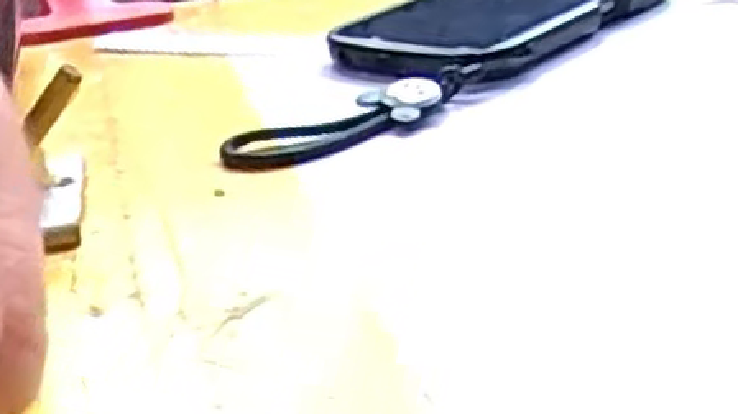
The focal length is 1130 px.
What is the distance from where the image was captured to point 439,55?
0.398 metres

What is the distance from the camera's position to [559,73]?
1.394 ft

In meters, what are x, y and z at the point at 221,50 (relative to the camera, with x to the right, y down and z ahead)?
(-0.062, -0.066, 0.477)

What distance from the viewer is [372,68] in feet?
1.375

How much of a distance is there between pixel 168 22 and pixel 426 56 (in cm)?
17.1

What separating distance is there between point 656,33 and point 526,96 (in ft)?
0.334

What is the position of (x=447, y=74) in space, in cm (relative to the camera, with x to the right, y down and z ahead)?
(2.7, -4.6, 38.8)

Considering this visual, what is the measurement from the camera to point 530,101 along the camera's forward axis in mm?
409

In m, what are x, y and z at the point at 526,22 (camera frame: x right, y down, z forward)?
(0.059, -0.069, 0.415)

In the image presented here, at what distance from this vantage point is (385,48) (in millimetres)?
419

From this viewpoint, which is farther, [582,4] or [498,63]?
[582,4]

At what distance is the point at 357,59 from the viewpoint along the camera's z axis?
424 millimetres

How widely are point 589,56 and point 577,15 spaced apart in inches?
0.66

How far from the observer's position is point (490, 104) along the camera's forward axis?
1.275 ft

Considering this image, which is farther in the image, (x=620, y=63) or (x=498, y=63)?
(x=620, y=63)

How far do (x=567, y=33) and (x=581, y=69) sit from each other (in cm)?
1.6

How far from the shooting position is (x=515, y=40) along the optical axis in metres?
0.404

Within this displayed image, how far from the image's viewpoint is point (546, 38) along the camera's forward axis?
1.371 ft

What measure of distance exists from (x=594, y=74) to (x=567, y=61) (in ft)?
0.080
